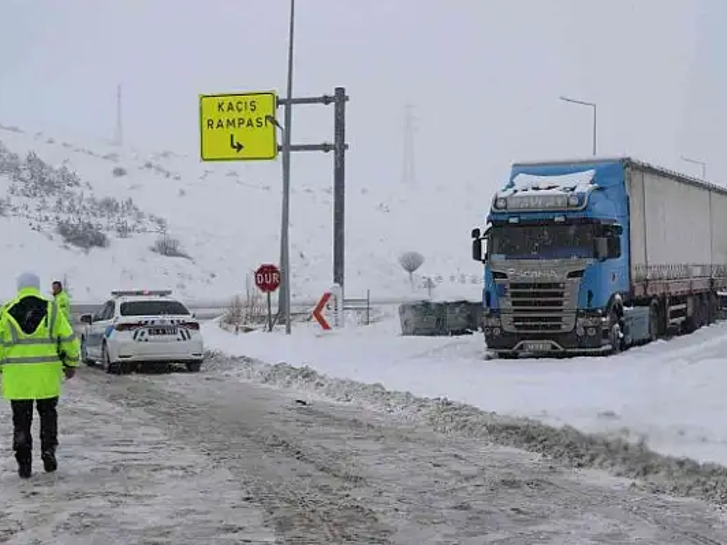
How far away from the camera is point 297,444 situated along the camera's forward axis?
40.1ft

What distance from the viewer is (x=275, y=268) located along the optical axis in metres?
27.7

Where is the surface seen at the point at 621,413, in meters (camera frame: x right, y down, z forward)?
(2.98, 1.63, 13.48)

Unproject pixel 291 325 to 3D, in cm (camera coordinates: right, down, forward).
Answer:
(-192, 143, 3129)

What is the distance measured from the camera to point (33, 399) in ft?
33.5

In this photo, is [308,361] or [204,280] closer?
[308,361]

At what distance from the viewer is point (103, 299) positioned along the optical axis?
5545cm

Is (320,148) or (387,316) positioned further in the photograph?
(387,316)

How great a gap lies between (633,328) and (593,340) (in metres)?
2.49

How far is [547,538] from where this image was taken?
309 inches

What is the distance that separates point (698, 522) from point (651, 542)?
80 cm

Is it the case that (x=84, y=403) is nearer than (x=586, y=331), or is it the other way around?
(x=84, y=403)

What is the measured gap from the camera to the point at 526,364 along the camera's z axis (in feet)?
68.8

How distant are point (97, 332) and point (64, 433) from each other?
9118 mm

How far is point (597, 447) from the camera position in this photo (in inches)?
445

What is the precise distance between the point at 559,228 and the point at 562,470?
11.6 meters

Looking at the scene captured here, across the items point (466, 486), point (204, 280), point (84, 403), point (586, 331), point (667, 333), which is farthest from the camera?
point (204, 280)

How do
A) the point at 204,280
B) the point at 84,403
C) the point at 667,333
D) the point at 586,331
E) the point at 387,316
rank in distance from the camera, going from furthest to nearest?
the point at 204,280
the point at 387,316
the point at 667,333
the point at 586,331
the point at 84,403

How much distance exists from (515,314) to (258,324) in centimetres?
1195

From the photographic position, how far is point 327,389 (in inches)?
703

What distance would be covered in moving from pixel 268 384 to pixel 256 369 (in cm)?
184

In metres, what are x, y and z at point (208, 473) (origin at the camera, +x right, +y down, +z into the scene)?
(-1.38, 1.79, 10.43)

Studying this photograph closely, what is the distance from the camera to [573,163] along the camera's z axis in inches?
922
